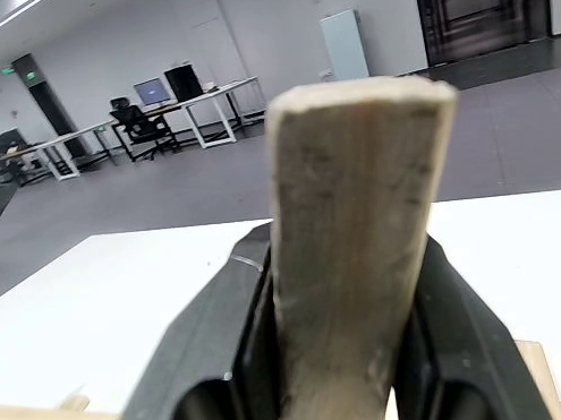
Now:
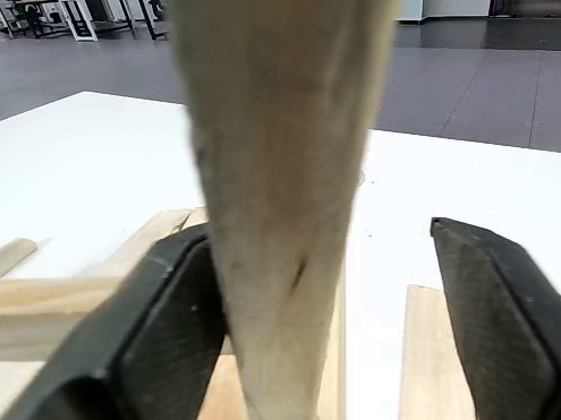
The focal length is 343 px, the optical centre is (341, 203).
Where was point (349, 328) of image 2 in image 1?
hidden
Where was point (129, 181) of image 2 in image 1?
[159, 312]
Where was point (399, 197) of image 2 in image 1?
hidden
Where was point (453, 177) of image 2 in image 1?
[437, 233]
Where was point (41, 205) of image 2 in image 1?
[85, 356]
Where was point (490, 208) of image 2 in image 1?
[475, 255]
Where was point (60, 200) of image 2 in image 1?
[102, 347]
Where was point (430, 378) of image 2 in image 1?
hidden
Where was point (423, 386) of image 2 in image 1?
out of view
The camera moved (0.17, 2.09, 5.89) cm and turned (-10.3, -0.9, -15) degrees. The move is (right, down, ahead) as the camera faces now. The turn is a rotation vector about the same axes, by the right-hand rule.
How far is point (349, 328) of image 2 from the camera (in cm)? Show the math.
Same point in image 1: hidden, so can't triangulate
Depth by eye: about 23.4 cm
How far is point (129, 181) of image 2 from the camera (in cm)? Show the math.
Same point in image 1: (159, 312)
Lens distortion: small
Corrected for the turn = (159, 312) rotated by (10.3, 0.9, 15) degrees = (157, 200)
Shift in x = 157 - 129 = 28 px
Pixels from centre = 157 - 341 = -184 px
Depth = (focal length * move right - pixels from centre * move ahead) / shift = (343 * 0.17 - (-184) * 5.89) / 28 = (58.31 - (-1083.76)) / 28 = 1142.07 / 28 = 40.8 cm
